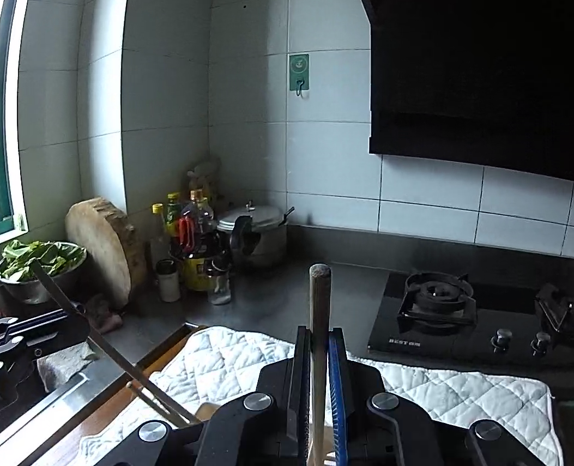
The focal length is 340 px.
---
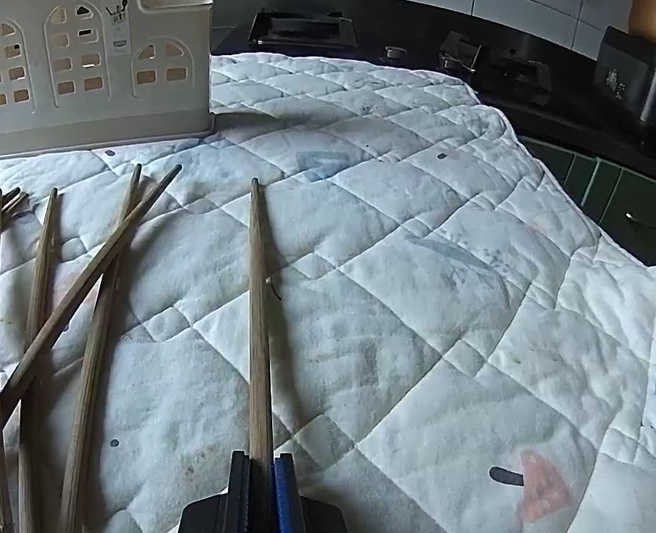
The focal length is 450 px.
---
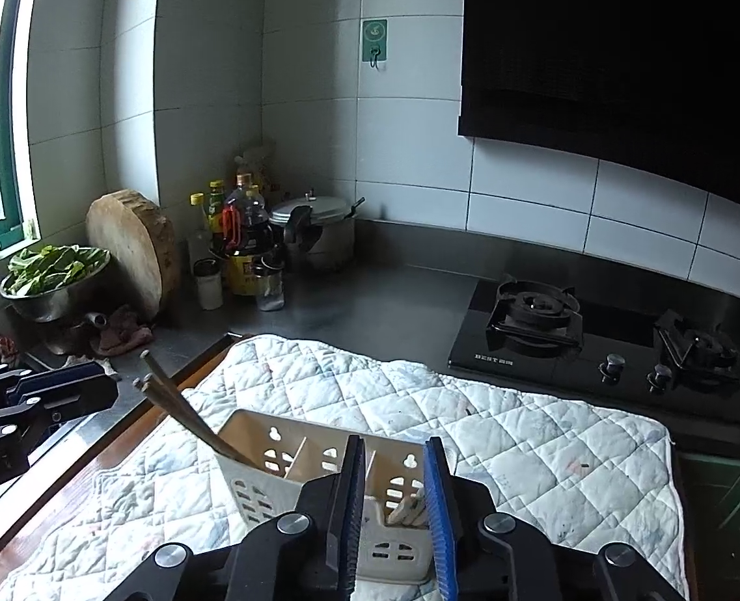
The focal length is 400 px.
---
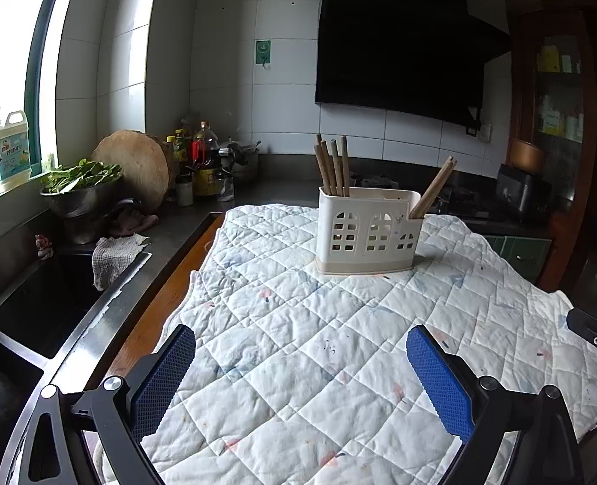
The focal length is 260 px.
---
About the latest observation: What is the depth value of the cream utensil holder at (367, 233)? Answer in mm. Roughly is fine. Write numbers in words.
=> four hundred thirty-six millimetres
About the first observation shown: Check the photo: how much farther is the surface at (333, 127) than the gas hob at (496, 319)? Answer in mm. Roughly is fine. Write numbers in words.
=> three hundred twelve millimetres
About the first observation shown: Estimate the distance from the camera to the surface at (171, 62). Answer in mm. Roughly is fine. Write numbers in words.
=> nine hundred eighty millimetres
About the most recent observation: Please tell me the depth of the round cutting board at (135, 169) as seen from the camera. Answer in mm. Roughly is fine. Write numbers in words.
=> six hundred ninety-seven millimetres
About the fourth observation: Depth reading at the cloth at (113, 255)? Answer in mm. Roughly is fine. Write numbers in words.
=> five hundred thirty-two millimetres
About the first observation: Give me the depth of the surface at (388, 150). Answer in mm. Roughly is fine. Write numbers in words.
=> nine hundred forty-six millimetres
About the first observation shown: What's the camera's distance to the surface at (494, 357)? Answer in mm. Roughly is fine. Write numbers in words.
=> six hundred three millimetres
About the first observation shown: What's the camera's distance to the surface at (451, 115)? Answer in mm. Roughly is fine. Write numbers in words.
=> eight hundred twenty-eight millimetres
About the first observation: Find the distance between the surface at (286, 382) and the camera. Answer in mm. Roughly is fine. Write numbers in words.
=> eighty-seven millimetres
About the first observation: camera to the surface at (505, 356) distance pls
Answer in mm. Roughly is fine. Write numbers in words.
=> six hundred millimetres
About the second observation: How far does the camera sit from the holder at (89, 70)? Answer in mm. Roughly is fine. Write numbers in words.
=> two hundred seventy-one millimetres
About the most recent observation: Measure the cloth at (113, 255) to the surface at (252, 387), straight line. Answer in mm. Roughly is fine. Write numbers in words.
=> five hundred five millimetres
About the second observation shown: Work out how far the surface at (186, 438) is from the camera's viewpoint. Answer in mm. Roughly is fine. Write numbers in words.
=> one hundred thirty-one millimetres
